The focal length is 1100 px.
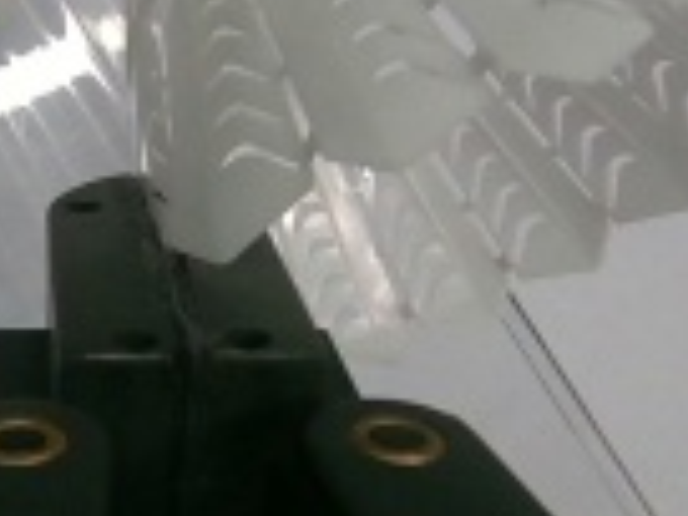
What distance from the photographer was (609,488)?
25.8cm

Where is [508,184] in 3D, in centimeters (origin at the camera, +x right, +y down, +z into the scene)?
(1.6, -0.7, 12.2)

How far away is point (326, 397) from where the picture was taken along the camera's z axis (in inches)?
3.58

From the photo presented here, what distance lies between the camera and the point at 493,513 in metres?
0.076

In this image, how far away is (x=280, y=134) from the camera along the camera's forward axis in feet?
0.321

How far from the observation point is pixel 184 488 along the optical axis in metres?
0.088

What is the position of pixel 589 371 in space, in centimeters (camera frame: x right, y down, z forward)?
(5.3, 2.6, 26.6)

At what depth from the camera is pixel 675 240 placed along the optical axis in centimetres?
28.7

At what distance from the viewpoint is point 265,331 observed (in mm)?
93

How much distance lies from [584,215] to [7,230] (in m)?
0.137

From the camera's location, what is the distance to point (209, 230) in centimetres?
10.2

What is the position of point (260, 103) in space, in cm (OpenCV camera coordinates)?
(-0.8, -1.4, 9.8)

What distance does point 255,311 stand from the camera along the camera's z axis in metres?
0.096
